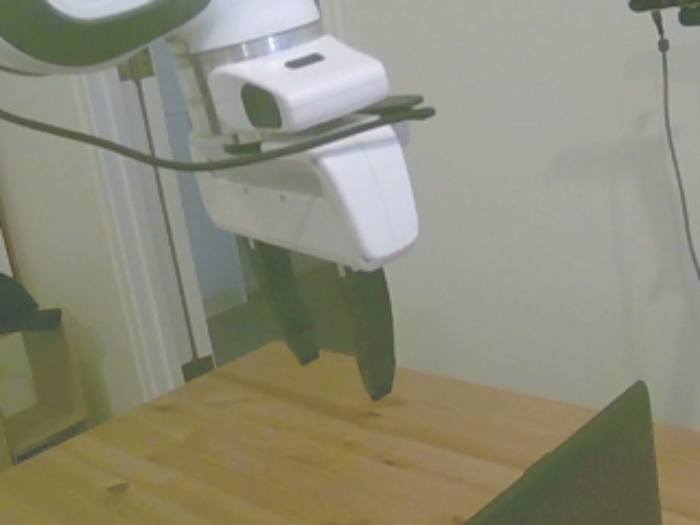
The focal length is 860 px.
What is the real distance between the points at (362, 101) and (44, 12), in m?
0.153
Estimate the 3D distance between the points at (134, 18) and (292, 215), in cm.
14.1
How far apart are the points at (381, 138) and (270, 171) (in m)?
0.090
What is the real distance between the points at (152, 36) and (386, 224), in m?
0.148
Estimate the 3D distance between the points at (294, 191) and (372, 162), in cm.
6.4
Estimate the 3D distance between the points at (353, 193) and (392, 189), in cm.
2.4
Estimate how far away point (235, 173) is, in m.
0.539
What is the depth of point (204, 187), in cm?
58.0
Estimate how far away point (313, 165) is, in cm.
45.6
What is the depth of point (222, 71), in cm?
45.1
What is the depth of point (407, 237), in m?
0.454
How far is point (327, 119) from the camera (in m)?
0.431
